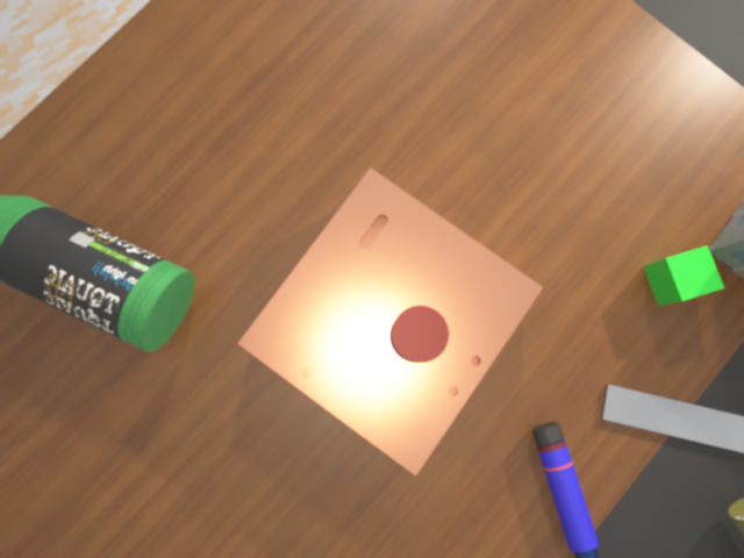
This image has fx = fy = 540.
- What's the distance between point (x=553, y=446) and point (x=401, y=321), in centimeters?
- 12 cm
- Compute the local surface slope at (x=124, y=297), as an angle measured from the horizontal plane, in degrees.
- 4 degrees
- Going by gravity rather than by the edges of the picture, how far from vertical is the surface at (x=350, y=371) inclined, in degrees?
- 90 degrees
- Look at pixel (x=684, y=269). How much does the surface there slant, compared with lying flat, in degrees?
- 0 degrees
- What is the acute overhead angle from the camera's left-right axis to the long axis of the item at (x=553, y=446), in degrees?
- 74 degrees
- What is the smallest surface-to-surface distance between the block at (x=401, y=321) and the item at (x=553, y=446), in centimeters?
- 5 cm
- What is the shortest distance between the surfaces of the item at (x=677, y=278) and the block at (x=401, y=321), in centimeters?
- 8 cm
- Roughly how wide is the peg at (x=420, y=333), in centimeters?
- 3 cm
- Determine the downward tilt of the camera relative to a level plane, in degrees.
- 81 degrees
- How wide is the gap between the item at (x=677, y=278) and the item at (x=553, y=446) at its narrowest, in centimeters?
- 10 cm
